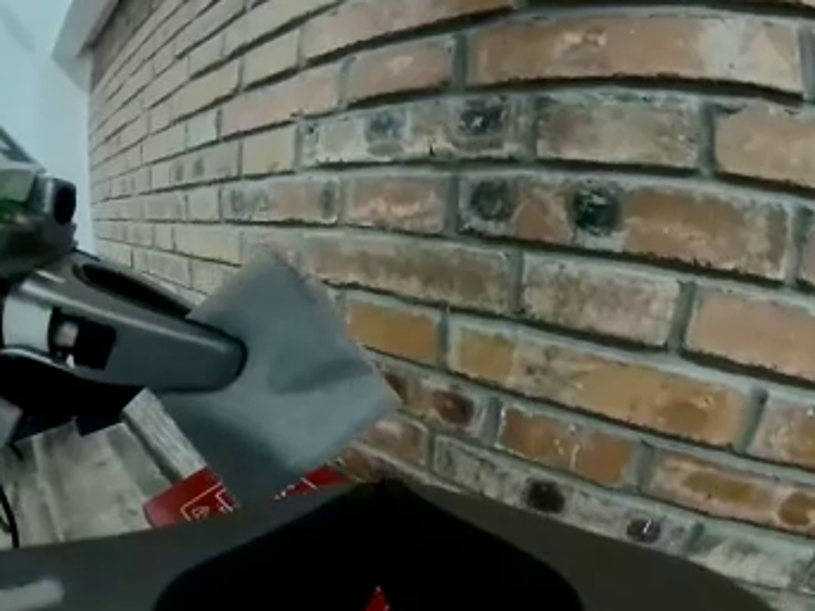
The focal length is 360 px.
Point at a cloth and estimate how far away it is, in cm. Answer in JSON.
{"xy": [283, 367], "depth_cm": 17.2}
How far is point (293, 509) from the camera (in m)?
0.078
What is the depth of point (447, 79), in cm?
25.9
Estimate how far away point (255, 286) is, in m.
0.173
